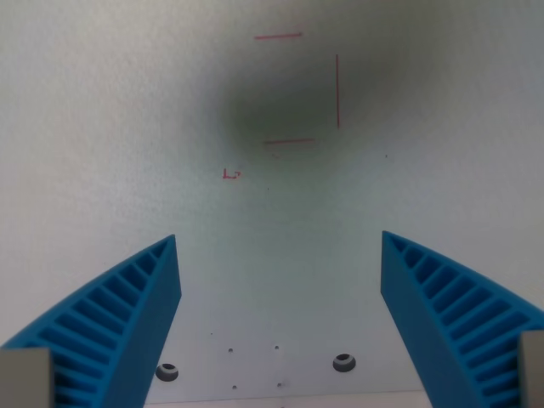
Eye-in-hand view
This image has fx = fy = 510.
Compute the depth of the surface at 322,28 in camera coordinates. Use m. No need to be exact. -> 0.35m
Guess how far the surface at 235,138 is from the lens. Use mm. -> 388mm
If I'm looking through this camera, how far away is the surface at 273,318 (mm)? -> 467mm
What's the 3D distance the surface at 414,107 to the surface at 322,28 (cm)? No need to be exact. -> 9cm
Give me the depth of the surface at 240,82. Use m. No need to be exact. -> 0.37m
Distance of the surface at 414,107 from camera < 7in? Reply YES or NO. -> NO
